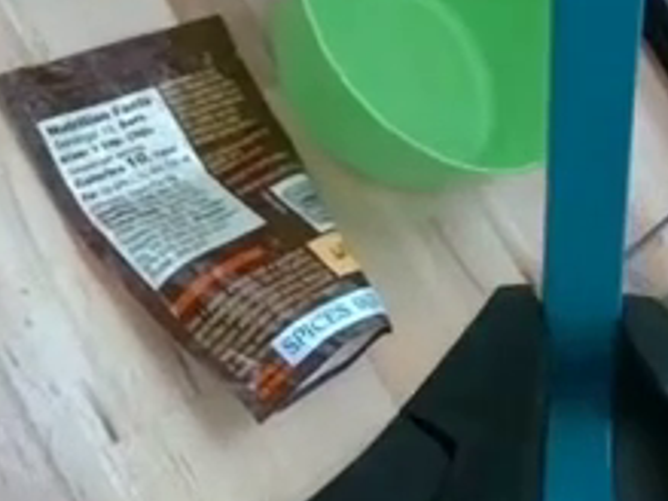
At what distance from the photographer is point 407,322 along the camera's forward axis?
337 mm

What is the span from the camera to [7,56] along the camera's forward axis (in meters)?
0.303

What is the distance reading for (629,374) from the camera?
0.086 meters

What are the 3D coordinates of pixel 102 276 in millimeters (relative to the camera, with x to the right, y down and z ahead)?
(-64, 7, 294)

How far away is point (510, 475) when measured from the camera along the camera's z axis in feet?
0.216

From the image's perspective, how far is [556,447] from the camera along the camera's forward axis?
94mm

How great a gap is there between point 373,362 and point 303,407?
0.098ft

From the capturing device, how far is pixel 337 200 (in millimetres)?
340

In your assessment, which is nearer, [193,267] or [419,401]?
[419,401]

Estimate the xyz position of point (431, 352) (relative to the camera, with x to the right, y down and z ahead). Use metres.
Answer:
(0.034, 0.034, 0.337)

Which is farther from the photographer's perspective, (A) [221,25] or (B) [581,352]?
(A) [221,25]

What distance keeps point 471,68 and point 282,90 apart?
0.087 metres

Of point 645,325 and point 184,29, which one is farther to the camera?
point 184,29

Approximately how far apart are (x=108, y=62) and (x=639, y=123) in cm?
23.8

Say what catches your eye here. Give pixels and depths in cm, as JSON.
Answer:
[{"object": "green bowl", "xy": [422, 25], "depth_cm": 38.4}, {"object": "brown snack packet", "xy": [190, 248], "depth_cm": 29.1}, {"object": "teal spoon", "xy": [578, 10], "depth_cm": 8.3}]

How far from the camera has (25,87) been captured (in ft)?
0.985

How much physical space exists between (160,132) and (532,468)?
0.860 feet

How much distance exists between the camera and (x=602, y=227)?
89mm
